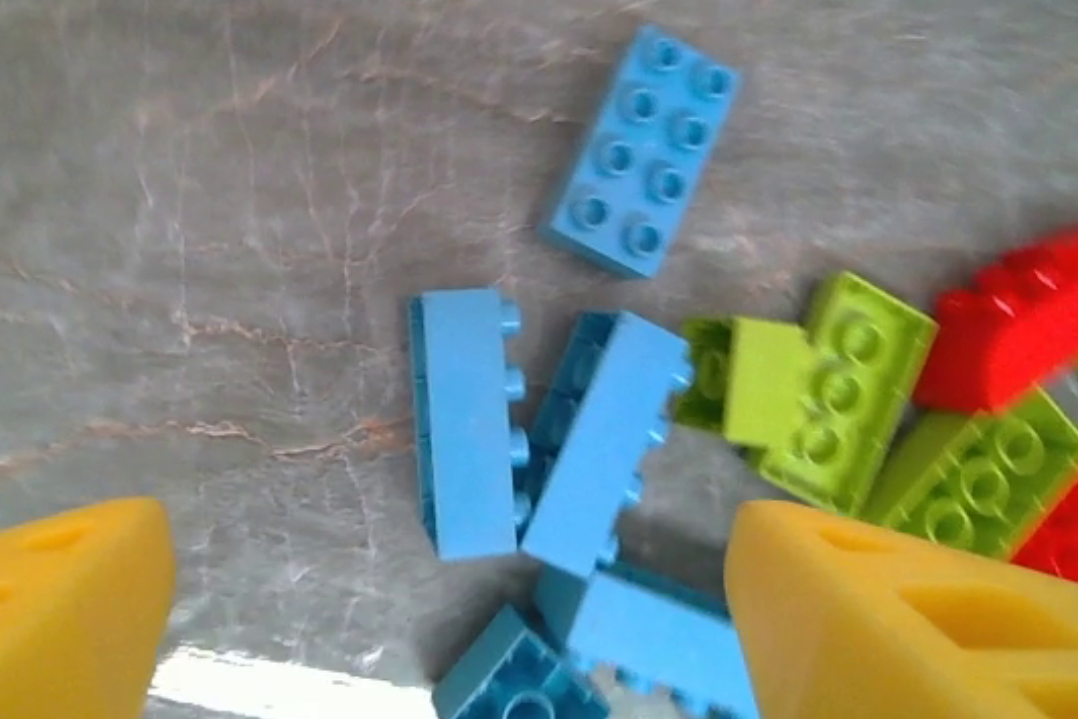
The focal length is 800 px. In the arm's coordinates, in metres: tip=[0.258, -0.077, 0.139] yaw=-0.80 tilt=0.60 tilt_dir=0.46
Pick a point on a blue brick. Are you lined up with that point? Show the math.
Blue brick: at (617, 211)
Going straight down, the gripper lands at: (360, 423)
Gap right in the picture ≈ 0.066 m
Gap up in the picture ≈ 0.055 m
Picture right, in the arm's axes = (cos(yaw), sin(yaw)) = (cos(-0.80), sin(-0.80)) = (0.697, -0.717)
Picture up, in the arm's axes = (-sin(yaw), cos(yaw)) = (0.717, 0.697)
Move = gap right · picture right + gap up · picture up = 0.066 · (0.697, -0.717) + 0.055 · (0.717, 0.697) = (0.085, -0.009) m
Target = tip + move = (0.258, -0.077) + (0.085, -0.009) = (0.343, -0.086) m
Distance to move = √(0.085² + (-0.009)²) = 0.085 m
Lined up (within 0.02 m)? 0.085 ≥ 0.02, so no
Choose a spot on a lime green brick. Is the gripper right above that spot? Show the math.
Lime green brick: at (752, 363)
Going straight down, the gripper lands at: (360, 423)
Gap right in the picture ≈ 0.097 m
Gap up in the picture ≈ 0.015 m
Picture right, in the arm's axes = (cos(yaw), sin(yaw)) = (cos(-0.80), sin(-0.80)) = (0.697, -0.717)
Picture up, in the arm's axes = (-sin(yaw), cos(yaw)) = (0.717, 0.697)
Move = gap right · picture right + gap up · picture up = 0.097 · (0.697, -0.717) + 0.015 · (0.717, 0.697) = (0.078, -0.059) m
Target = tip + move = (0.258, -0.077) + (0.078, -0.059) = (0.336, -0.136) m
Distance to move = √(0.078² + (-0.059)²) = 0.098 m
Lined up (within 0.02 m)? 0.098 ≥ 0.02, so no
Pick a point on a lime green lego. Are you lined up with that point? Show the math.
Lime green lego: at (971, 483)
Going straight down, the gripper lands at: (360, 423)
Gap right in the picture ≈ 0.173 m
Gap up in the picture ≈ -0.022 m
Picture right, in the arm's axes = (cos(yaw), sin(yaw)) = (cos(-0.80), sin(-0.80)) = (0.697, -0.717)
Picture up, in the arm's axes = (-sin(yaw), cos(yaw)) = (0.717, 0.697)
Move = gap right · picture right + gap up · picture up = 0.173 · (0.697, -0.717) + (-0.022) · (0.717, 0.697) = (0.105, -0.139) m
Target = tip + move = (0.258, -0.077) + (0.105, -0.139) = (0.363, -0.216) m
Distance to move = √(0.105² + (-0.139)²) = 0.174 m
Lined up (within 0.02 m)? 0.174 ≥ 0.02, so no
